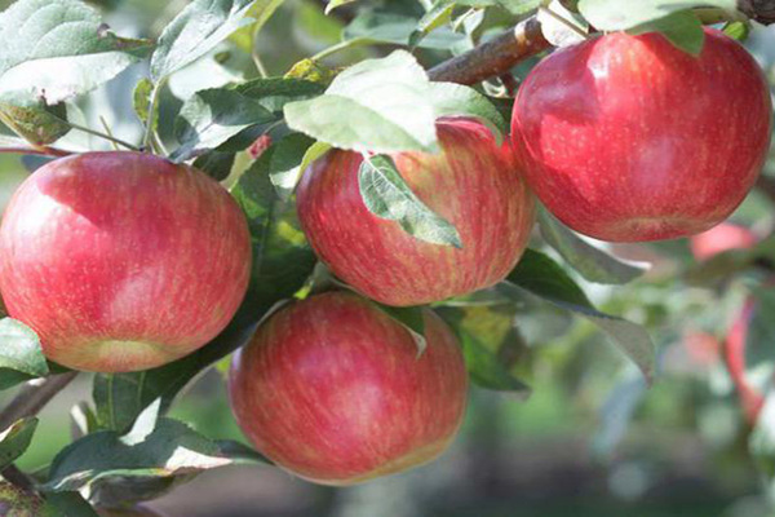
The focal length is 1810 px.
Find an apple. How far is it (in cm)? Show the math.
Pixel: (643, 135)
Endpoints: (514, 145), (770, 124)
Span in pixels = √((770 - 514)² + (145 - 124)²) = 257 px
Physical span ≈ 7.8 cm
Depth = focal length · physical span / span in pixels = 1810 · 7.8 / 257 = 54.9 cm
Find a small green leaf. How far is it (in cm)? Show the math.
Pixel: (133, 456)
Endpoints: (51, 468), (217, 446)
Span in pixels = √((217 - 51)² + (468 - 446)²) = 167 px
Physical span ≈ 5.5 cm
Depth = focal length · physical span / span in pixels = 1810 · 5.5 / 167 = 59.6 cm
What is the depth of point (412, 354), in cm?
64.6
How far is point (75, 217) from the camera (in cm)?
57.3
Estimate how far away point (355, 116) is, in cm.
51.3
